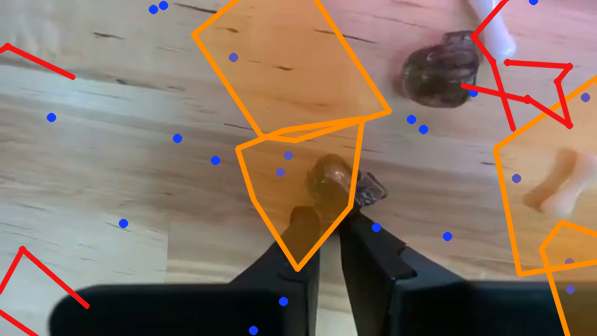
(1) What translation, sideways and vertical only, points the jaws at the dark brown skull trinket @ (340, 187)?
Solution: 0.001m right, then 0.015m up.
